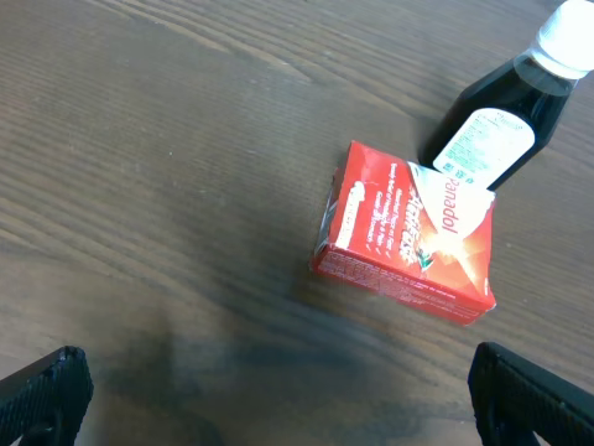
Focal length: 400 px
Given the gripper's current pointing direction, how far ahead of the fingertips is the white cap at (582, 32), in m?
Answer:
0.123 metres
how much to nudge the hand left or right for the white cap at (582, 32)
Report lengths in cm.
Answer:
13.7 centimetres to the right
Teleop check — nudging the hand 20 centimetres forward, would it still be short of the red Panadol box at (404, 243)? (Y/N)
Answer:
N
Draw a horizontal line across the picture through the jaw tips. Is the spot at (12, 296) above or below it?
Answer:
above
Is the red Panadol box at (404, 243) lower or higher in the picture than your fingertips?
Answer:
higher
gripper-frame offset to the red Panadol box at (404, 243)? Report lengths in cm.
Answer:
6.5 centimetres to the right, 2.2 centimetres down, 10.0 centimetres forward
